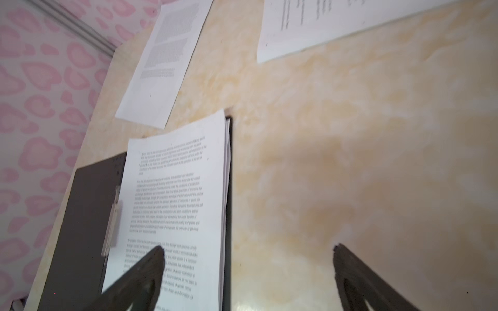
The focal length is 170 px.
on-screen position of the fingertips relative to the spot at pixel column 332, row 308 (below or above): above
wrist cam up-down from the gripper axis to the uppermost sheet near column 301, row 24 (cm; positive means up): 12.7
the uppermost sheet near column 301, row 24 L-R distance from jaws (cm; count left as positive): -7.0
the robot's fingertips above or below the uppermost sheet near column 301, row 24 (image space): below
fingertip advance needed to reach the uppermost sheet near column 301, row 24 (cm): 19.7
